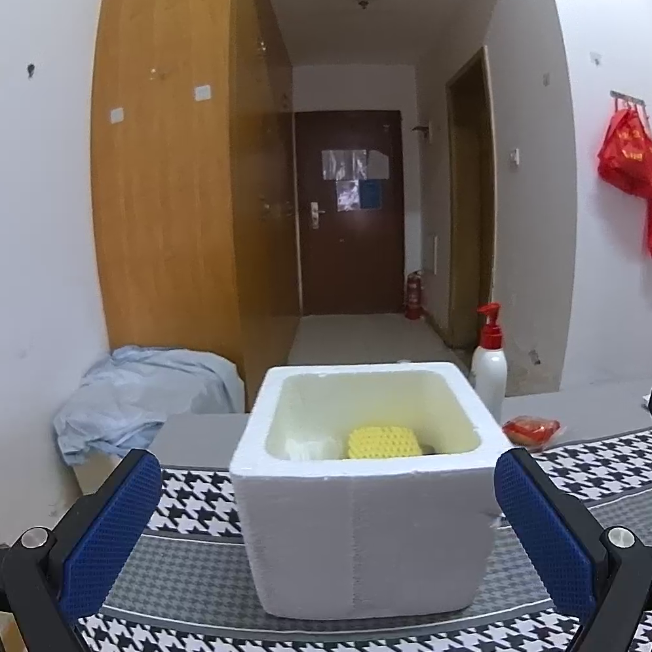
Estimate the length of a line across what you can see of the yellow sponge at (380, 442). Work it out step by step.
Actual size: about 6.8 cm
Edges: (346, 442), (419, 442)
Size in pixels = 419 - 346 = 73 px
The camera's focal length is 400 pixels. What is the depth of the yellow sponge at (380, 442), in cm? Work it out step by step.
Depth = focal length * actual size / size in pixels = 400 * 6.8 / 73 = 37.3 cm
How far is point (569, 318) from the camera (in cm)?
135.5
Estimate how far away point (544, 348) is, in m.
1.557
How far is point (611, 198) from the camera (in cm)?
119.7
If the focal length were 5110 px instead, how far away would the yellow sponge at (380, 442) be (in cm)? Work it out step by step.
Depth = focal length * actual size / size in pixels = 5110 * 6.8 / 73 = 476.0 cm
